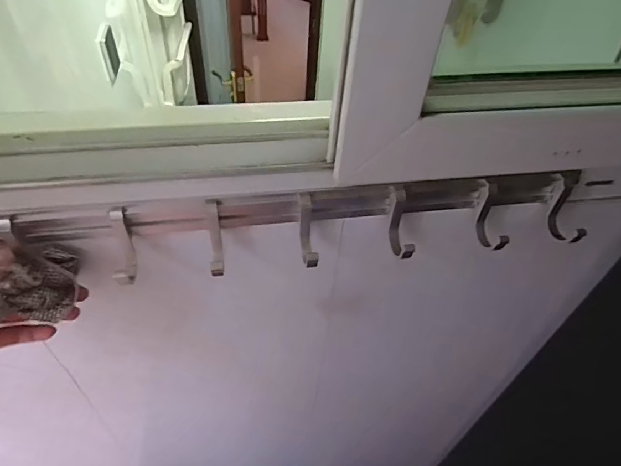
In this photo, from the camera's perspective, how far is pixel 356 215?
385mm

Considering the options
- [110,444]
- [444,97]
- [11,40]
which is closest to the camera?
[444,97]

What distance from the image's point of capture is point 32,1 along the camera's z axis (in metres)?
1.790

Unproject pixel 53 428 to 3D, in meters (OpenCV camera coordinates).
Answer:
(-0.555, 0.423, 0.904)

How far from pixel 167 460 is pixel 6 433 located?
0.348 m

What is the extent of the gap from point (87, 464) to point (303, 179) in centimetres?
94.4

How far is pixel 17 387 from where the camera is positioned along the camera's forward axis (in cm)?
86.6

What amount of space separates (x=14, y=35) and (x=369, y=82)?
226.5 cm

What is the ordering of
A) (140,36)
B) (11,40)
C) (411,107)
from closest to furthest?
(411,107), (140,36), (11,40)

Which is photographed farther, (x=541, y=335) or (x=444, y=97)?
(x=541, y=335)

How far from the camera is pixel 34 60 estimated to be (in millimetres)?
1963

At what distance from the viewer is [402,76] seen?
286mm

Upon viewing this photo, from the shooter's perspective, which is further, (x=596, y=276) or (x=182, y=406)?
(x=182, y=406)

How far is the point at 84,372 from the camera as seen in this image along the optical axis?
501mm

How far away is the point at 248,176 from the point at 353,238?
4.58 inches

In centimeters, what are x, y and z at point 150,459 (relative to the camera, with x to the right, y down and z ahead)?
(-37.7, 53.1, 98.7)

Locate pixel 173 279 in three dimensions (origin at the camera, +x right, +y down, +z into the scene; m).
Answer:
(-0.134, 0.046, 0.418)

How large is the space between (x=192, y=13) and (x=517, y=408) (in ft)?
6.893

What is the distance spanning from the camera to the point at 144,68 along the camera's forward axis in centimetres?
153.9

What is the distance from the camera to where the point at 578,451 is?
574 mm

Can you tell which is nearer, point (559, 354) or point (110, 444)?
point (559, 354)

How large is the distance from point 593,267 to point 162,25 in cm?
144.2

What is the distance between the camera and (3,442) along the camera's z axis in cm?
84.8
